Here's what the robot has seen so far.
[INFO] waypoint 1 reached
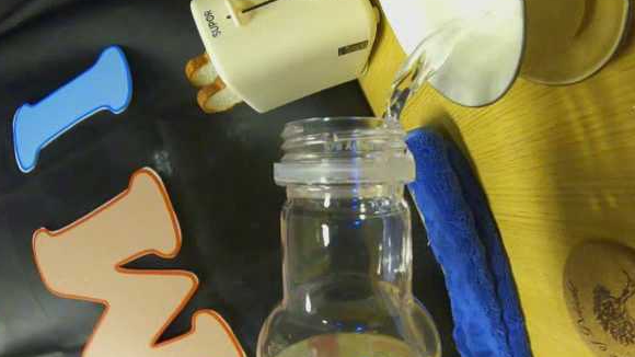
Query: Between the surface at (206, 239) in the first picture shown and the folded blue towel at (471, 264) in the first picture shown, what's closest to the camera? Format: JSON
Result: {"answer": "folded blue towel at (471, 264) in the first picture shown"}
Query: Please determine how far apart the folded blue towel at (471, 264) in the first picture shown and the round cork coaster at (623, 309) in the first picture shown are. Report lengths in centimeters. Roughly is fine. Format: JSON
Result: {"answer_cm": 15}
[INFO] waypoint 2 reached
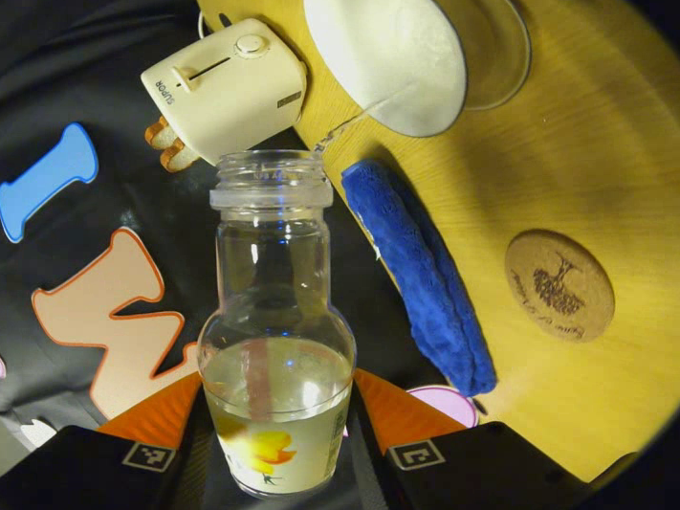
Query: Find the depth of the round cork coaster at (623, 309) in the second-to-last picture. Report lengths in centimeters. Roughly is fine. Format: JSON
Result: {"answer_cm": 13}
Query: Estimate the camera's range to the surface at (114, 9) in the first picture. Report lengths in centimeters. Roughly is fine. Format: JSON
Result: {"answer_cm": 58}
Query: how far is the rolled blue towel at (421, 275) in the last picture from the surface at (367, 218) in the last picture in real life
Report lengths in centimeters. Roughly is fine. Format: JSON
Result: {"answer_cm": 9}
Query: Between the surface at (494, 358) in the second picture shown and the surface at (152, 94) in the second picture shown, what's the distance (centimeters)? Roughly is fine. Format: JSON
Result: {"answer_cm": 52}
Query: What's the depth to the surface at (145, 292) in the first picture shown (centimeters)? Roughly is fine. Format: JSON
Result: {"answer_cm": 48}
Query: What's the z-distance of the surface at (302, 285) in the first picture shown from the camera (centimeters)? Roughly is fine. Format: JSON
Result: {"answer_cm": 10}
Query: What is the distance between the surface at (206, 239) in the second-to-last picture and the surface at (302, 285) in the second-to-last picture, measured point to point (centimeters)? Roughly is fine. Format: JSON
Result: {"answer_cm": 46}
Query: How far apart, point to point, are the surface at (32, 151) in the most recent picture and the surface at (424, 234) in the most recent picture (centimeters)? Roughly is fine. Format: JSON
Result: {"answer_cm": 80}
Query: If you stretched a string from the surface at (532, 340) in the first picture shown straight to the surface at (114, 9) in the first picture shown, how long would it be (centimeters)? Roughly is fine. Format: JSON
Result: {"answer_cm": 95}
